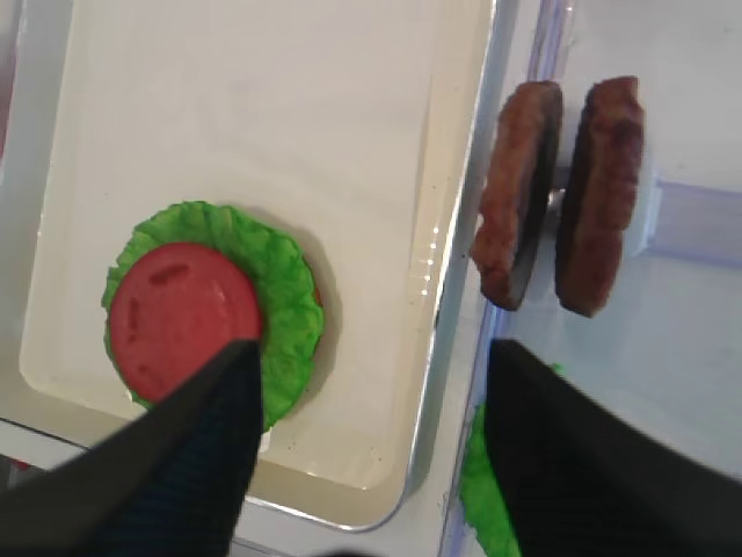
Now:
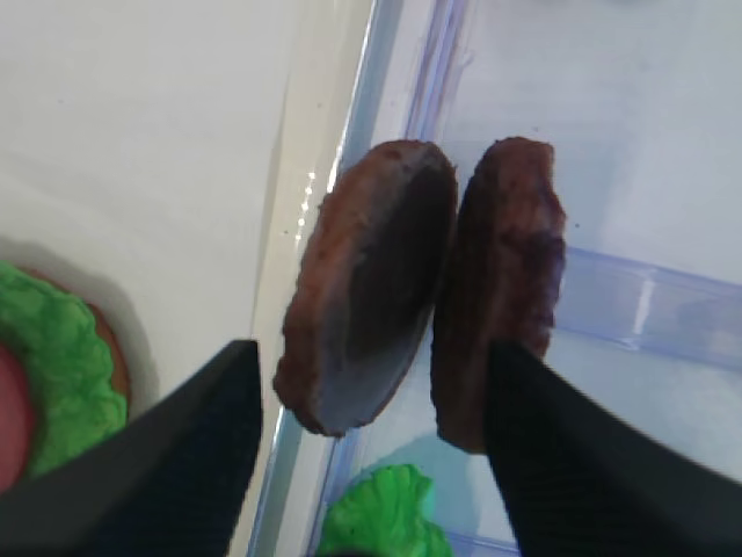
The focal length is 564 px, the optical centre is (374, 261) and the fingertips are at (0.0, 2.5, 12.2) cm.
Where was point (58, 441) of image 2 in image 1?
[276, 342]
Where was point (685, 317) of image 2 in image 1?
out of view
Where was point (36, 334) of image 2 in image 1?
[262, 264]
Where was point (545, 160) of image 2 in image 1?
[629, 84]
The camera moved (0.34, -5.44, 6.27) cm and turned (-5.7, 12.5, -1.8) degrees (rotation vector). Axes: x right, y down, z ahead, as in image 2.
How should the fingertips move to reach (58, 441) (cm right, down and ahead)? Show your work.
In image 1: (276, 342)
Lens distortion: small
With the camera's turn undone = (276, 342) rotated by (5.7, -12.5, 1.8) degrees = (142, 283)
Shift in y = 283 - 441 = -158 px
Pixels from centre = 283 - 261 = 22 px
Depth = (focal length * move down - pixels from centre * move ahead) / shift = (564 * (-5.44) - 22 * 6.27) / (-158) = (-3068.16 - 137.94) / (-158) = -3206.1 / (-158) = 20.3 cm
Right of the camera ~ -11.2 cm
Down from the camera ~ 6.4 cm
From the fingertips = (right, down, depth) - fingertips = (-11.2, 6.4, 20.3) - (0.0, 2.5, 12.2) = (-11.2, 3.9, 8.1) cm
Would closing now pinch that exact spot? no
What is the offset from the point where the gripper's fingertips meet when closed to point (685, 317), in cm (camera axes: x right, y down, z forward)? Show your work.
In image 1: out of view, so can't triangulate
Estimated depth ~ 22.2 cm
Right of the camera = (x - centre x) * depth / focal length = (685 - 374) * 22.2 / 564 = 12.2 cm
Down from the camera = (y - centre y) * depth / focal length = (317 - 261) * 22.2 / 564 = 2.2 cm
From the fingertips = (right, down, depth) - fingertips = (12.2, 2.2, 22.2) - (0.0, 2.5, 12.2) = (12.2, -0.3, 10.0) cm
Would closing now pinch that exact spot? no
